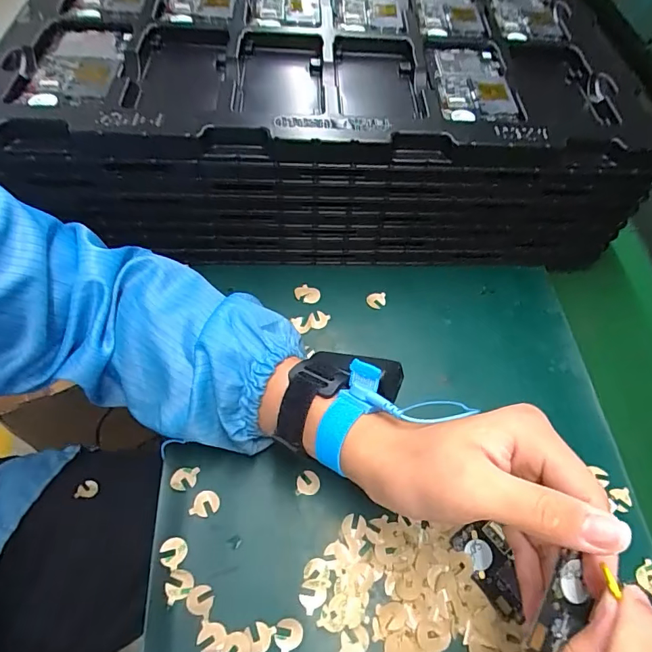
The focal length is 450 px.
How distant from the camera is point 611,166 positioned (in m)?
0.34

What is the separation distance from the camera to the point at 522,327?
40.2 centimetres

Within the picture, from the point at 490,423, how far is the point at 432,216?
8.66 inches

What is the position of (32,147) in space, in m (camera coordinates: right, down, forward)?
(-0.195, -0.119, 0.326)

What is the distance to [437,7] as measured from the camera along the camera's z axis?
1.380 ft

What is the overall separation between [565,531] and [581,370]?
0.763 ft

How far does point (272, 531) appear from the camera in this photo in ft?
1.02

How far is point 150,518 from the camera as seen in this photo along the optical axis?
0.47 m

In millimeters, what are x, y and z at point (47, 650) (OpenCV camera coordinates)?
(-254, 298, 419)

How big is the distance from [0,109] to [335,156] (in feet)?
0.73

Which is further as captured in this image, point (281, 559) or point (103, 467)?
point (103, 467)

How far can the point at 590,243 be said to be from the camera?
1.366ft

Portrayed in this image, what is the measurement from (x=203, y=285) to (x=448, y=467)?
0.22m

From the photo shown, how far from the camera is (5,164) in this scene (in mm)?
334

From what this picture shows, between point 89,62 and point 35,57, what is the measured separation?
4.0 cm

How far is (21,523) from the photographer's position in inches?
16.96

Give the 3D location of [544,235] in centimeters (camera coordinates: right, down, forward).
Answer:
(20.2, -8.3, 40.6)

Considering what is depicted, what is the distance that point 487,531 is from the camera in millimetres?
307

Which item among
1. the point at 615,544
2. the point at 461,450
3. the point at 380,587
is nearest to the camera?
the point at 615,544

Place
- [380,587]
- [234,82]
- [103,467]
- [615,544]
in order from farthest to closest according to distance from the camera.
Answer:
[103,467], [234,82], [380,587], [615,544]

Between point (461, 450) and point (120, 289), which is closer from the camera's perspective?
point (461, 450)

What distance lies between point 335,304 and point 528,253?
0.636 feet

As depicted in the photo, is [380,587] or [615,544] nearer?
[615,544]
